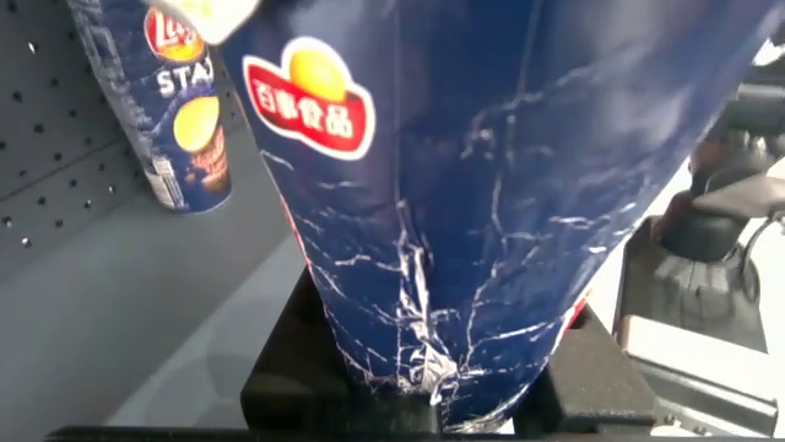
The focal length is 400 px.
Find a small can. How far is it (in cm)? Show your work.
Pixel: (172, 111)
Opposite edges: (115, 115), (214, 69)
Span in pixels = sqrt((214 - 115)^2 + (115 - 69)^2) = 109 px
True span ≈ 7.7 cm
Distance from the camera = focal length * true span / span in pixels = 400 * 7.7 / 109 = 28.3 cm
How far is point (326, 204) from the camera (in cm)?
4.8
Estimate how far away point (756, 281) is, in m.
0.481
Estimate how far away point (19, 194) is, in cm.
28.6
